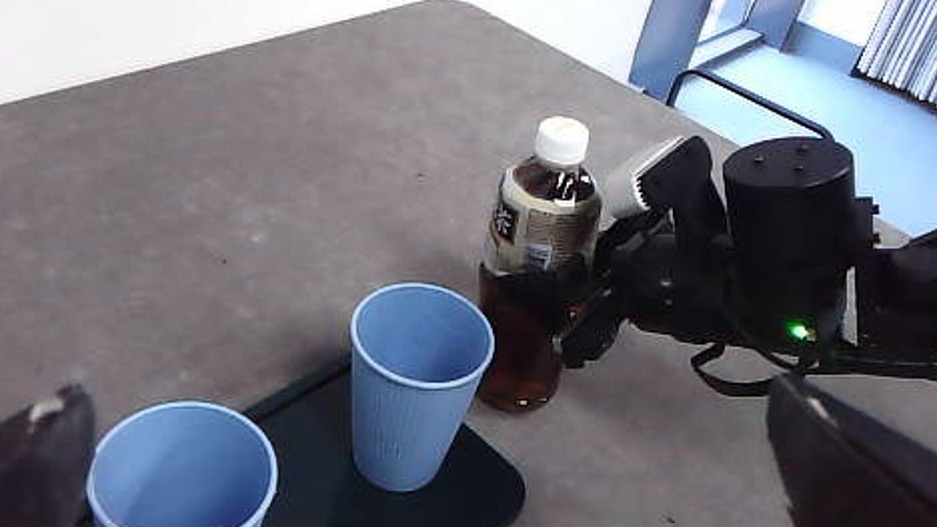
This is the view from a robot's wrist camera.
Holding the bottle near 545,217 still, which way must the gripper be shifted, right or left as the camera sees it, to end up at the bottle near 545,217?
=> right
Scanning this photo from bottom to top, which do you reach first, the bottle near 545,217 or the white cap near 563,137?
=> the bottle
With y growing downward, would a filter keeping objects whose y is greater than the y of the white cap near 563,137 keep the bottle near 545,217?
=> yes
